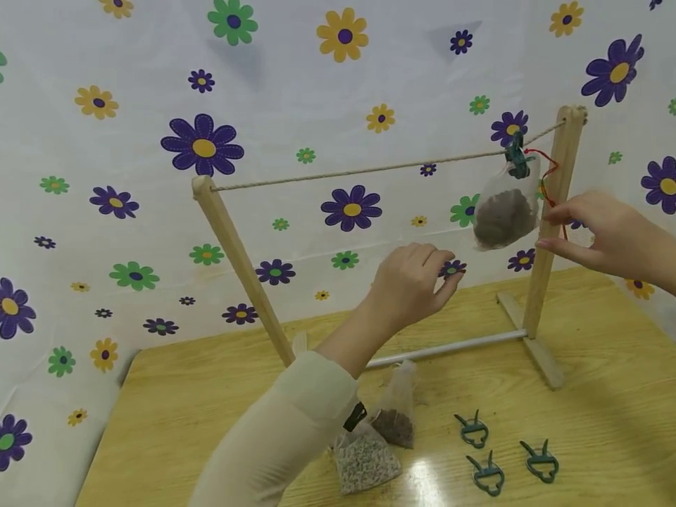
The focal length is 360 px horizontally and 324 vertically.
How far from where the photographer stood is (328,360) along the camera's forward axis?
345 millimetres

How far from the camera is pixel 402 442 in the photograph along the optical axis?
526mm

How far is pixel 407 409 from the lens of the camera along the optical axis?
0.556m

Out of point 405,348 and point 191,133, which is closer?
point 191,133

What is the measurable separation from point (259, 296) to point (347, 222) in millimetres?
222

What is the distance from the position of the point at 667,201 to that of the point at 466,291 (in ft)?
1.218

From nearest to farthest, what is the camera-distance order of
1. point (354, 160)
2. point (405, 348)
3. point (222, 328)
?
1. point (354, 160)
2. point (405, 348)
3. point (222, 328)

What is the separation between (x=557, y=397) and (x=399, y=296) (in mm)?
386

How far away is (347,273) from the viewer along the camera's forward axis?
0.700 metres

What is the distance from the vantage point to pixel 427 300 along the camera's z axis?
1.221ft

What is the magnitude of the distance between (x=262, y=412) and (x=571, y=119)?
0.414 metres

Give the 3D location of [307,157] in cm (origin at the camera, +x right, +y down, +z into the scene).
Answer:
(-4.3, -15.3, 52.1)

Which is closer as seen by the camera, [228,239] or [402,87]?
[228,239]

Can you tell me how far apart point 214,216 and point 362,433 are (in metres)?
0.409

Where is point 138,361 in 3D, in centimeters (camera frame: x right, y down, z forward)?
(-39.7, 24.1, 76.3)

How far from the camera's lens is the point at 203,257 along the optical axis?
627mm

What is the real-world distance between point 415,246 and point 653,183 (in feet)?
1.415

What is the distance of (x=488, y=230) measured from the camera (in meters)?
0.420

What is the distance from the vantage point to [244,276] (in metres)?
0.412

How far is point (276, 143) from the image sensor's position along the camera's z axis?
502 millimetres

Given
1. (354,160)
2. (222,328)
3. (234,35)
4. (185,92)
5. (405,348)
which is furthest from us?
(222,328)

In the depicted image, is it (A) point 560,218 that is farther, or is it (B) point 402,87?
(B) point 402,87

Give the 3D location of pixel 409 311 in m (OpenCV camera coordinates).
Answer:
(0.074, 0.067, 0.367)
